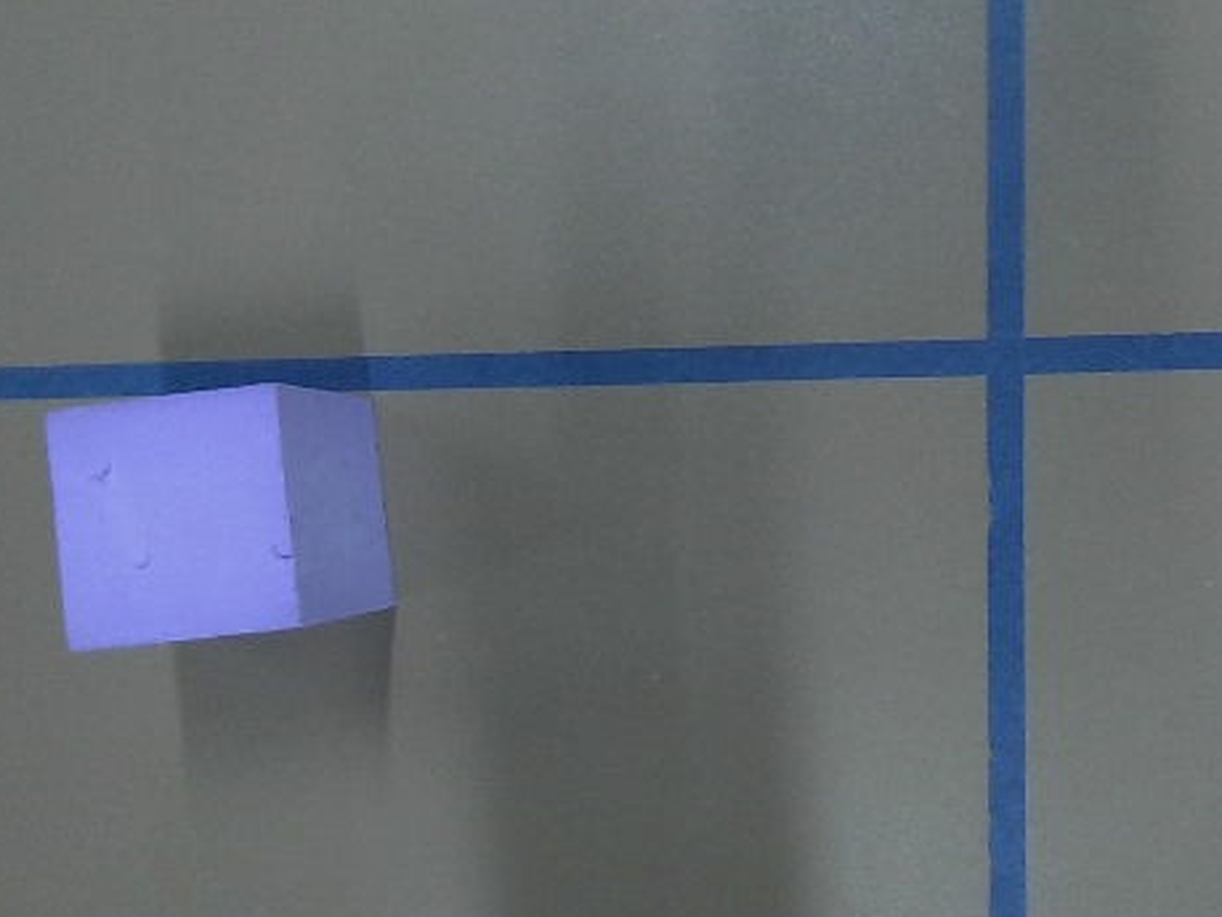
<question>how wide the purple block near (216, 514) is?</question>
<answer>8 centimeters</answer>
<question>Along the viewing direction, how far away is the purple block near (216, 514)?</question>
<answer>30 centimeters.</answer>
